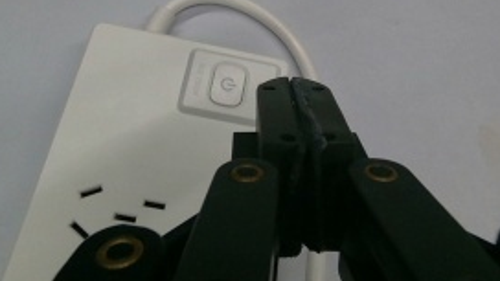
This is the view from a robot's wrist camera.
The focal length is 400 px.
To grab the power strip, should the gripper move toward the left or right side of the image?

left

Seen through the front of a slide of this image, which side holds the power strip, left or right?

left

